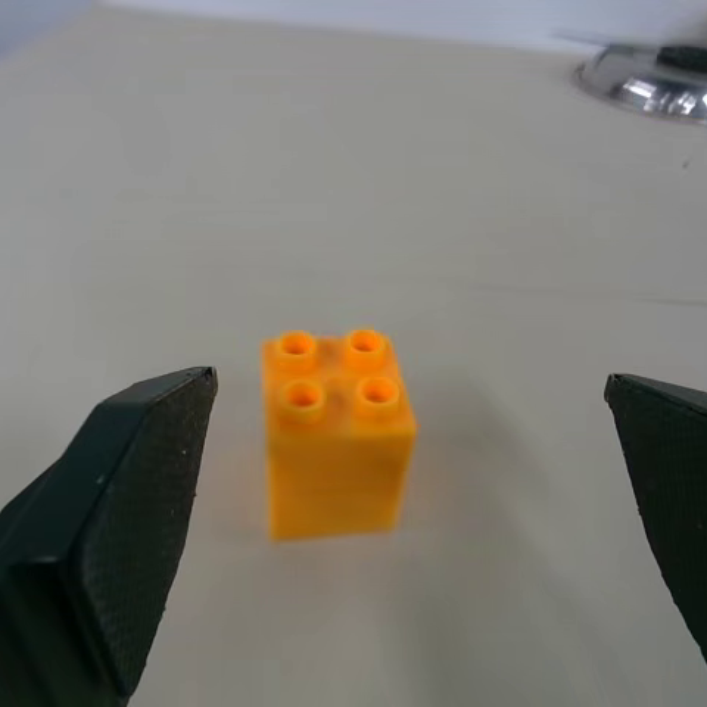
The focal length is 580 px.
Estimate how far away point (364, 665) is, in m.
0.113
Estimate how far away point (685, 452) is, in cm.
7.9
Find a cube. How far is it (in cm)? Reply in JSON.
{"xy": [336, 436], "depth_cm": 12.3}
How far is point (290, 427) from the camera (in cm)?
12.3
